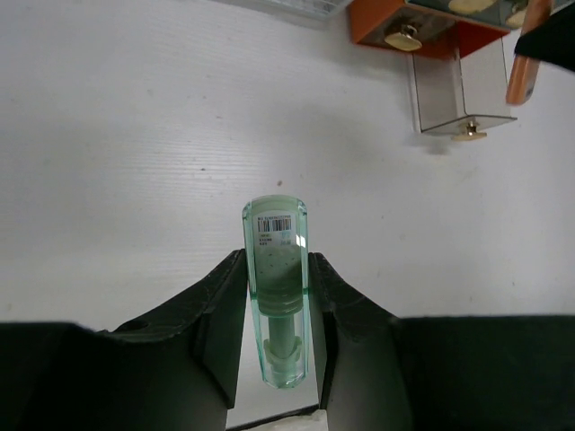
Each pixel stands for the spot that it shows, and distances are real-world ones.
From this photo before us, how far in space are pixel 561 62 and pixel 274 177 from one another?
0.736ft

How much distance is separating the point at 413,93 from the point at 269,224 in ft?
1.142

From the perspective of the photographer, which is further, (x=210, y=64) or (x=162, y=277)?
(x=210, y=64)

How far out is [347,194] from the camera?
0.357 metres

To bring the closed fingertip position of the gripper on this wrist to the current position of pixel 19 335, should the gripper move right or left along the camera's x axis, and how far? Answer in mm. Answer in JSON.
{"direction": "left", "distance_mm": 20}

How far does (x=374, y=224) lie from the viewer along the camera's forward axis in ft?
1.215

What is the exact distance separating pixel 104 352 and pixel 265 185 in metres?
0.282

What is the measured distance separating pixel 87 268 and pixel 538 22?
357 mm

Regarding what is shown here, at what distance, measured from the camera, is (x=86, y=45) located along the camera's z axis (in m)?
0.260

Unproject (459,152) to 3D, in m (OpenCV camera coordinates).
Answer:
(0.213, -0.086, 0.440)

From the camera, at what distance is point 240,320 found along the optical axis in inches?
4.75

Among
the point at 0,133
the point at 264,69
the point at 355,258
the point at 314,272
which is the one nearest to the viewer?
the point at 314,272

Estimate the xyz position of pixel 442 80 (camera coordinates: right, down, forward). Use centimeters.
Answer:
(19.0, -17.4, 43.4)

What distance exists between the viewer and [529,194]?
0.501m

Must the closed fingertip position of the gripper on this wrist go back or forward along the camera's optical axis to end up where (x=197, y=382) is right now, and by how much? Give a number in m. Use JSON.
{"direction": "back", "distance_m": 0.083}

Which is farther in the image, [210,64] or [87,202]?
[210,64]

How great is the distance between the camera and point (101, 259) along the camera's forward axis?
0.255 m

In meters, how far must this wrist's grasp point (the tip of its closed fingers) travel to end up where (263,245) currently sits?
0.015

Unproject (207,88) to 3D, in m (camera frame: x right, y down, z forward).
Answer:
(-0.071, -0.113, 0.300)

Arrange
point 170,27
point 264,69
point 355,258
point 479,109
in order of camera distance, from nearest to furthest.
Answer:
point 170,27, point 264,69, point 355,258, point 479,109

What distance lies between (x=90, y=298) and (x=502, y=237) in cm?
48.1

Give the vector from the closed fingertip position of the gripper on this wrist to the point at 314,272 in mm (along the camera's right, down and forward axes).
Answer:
(14, 1, -34)

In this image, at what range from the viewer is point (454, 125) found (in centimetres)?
40.1

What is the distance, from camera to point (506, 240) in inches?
18.46

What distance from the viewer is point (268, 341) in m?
0.150

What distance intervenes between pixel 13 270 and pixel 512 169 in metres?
0.567

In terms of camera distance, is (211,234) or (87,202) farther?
(211,234)
